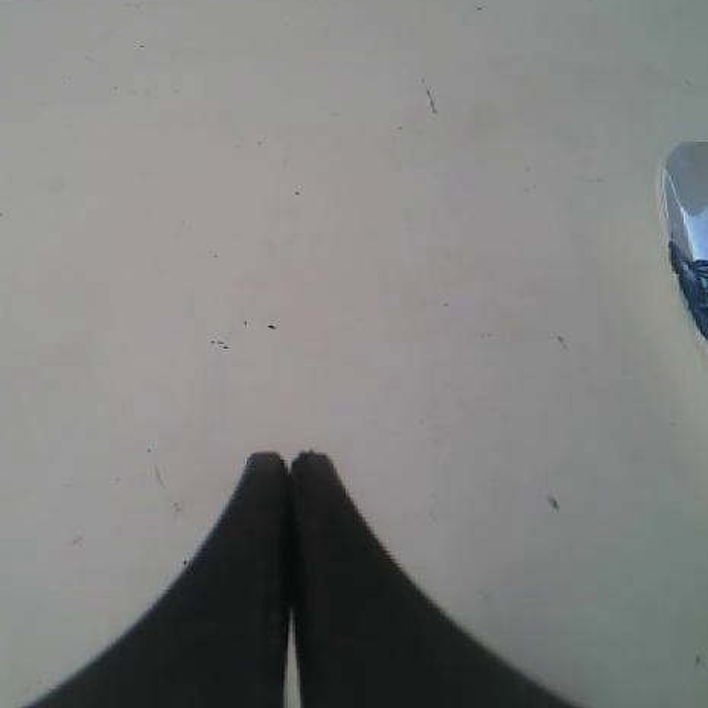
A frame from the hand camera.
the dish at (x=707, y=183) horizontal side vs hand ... Right
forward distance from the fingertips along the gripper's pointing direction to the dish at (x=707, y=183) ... 0.235 meters
